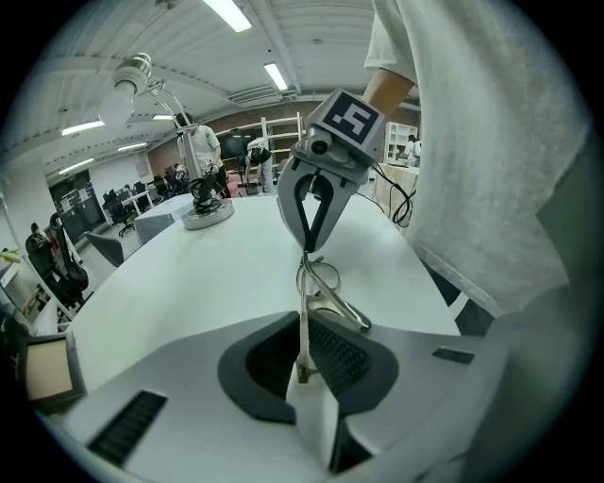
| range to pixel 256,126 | 354 cm |
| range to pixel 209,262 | 21 cm |
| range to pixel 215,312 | 14 cm |
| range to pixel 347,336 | 6 cm |
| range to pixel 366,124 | 13 cm |
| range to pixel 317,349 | 8 cm |
